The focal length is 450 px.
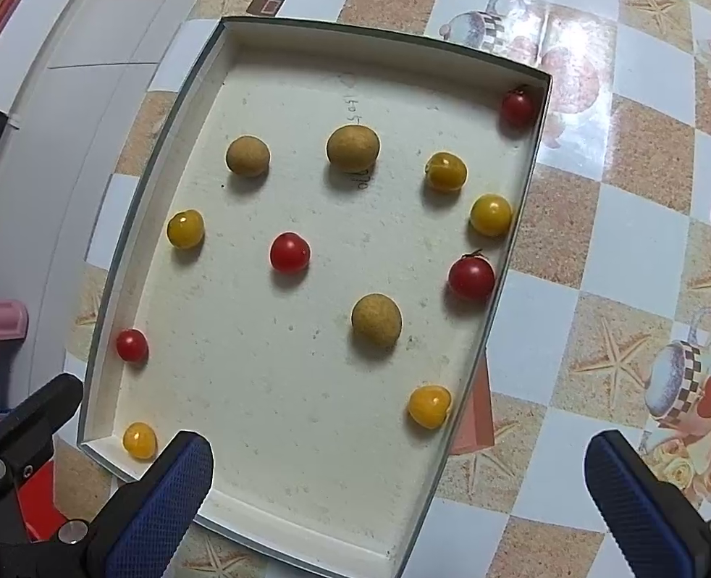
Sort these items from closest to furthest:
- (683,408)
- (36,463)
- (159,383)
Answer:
(36,463) → (683,408) → (159,383)

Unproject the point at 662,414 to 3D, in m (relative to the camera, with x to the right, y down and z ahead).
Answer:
(0.173, 0.071, 0.202)

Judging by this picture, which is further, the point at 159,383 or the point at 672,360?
the point at 159,383

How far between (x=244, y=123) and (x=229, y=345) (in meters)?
0.14

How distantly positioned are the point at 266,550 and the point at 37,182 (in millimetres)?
1277

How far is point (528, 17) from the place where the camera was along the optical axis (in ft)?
0.79

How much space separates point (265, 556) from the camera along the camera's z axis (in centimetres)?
23.2

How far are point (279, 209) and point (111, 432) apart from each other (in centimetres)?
18.7

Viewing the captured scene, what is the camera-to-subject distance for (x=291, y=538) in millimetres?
222

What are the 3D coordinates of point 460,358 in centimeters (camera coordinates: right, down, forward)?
(5.5, 3.6, 22.6)

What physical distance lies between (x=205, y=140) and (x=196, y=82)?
4.0 cm

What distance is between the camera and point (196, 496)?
0.09 m

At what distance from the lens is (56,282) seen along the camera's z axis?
0.97 meters

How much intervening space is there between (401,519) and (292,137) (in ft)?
0.75

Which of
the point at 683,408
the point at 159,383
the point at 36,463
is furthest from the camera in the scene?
the point at 159,383

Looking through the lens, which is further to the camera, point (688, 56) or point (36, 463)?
point (688, 56)

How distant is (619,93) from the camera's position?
0.23 metres

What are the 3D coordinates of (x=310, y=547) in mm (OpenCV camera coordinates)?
(-28, 143, 218)

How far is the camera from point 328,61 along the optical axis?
0.843 ft

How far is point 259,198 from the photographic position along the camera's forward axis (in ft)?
0.83

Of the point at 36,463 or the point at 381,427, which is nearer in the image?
the point at 36,463

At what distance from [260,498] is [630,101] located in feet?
1.09

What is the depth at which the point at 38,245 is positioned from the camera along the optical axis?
1.00 m
